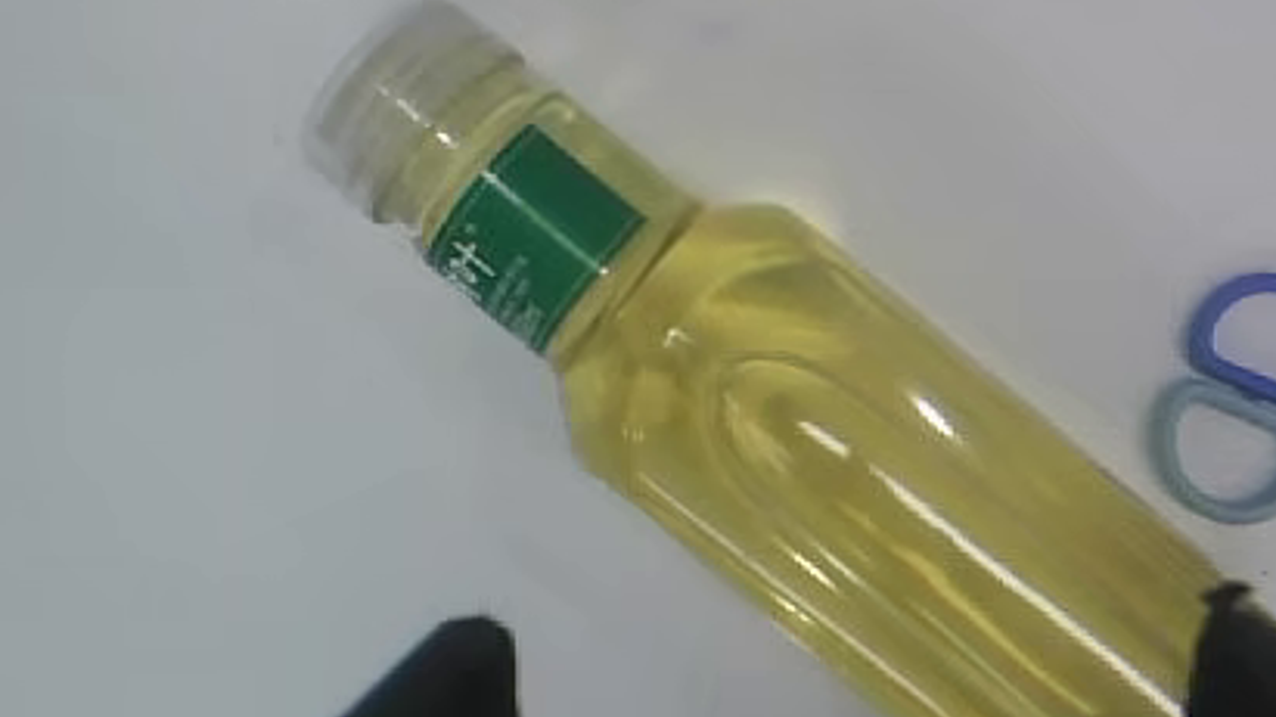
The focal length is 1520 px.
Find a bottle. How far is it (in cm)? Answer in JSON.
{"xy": [762, 395], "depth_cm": 25.8}
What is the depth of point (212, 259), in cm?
31.2
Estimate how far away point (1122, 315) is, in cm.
32.1
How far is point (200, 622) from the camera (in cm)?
31.3
